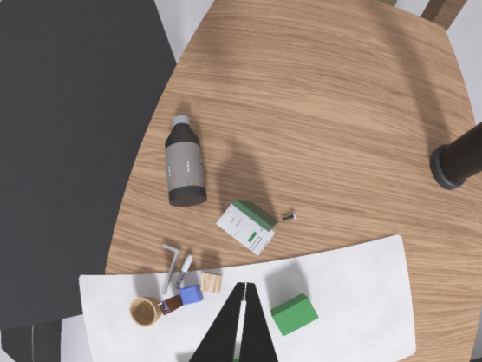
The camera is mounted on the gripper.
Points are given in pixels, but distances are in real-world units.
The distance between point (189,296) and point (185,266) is 47 mm.
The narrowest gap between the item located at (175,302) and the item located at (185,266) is 8 mm.
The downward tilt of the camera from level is 72 degrees.
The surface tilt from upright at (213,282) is 89 degrees.
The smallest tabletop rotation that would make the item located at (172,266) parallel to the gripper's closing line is 74 degrees.
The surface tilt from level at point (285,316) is 1 degree.
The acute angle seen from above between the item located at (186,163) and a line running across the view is 80 degrees.
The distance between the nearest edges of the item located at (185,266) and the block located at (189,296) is 5 mm.
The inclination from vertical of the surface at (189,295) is 90 degrees.
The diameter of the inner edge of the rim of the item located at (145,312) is 39 mm.
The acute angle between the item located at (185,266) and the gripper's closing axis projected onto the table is 68 degrees.
